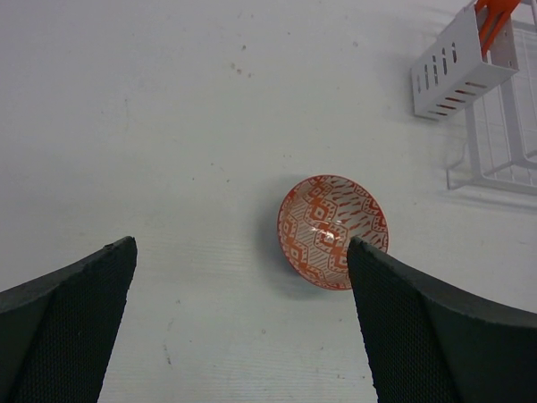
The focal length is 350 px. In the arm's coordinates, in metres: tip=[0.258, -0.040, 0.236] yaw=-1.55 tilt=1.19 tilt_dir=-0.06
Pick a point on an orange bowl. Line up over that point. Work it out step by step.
Orange bowl: at (327, 209)
Going straight down, the gripper lands at: (205, 299)
Offset right in the picture: about 0.131 m
Offset up in the picture: about 0.097 m
Picture right, in the arm's axes = (cos(yaw), sin(yaw)) = (cos(-1.55), sin(-1.55)) = (0.021, -1.000)
Picture up, in the arm's axes = (-sin(yaw), cos(yaw)) = (1.000, 0.021)
Move = offset right * picture right + offset up * picture up = 0.131 * (0.021, -1.000) + 0.097 * (1.000, 0.021) = (0.100, -0.129) m
Goal = tip + move = (0.258, -0.040) + (0.100, -0.129) = (0.358, -0.169) m
Length of the move = sqrt(0.100^2 + (-0.129)^2) = 0.163 m
Lined up before moving (within 0.02 m)? 0.163 >= 0.02, so no
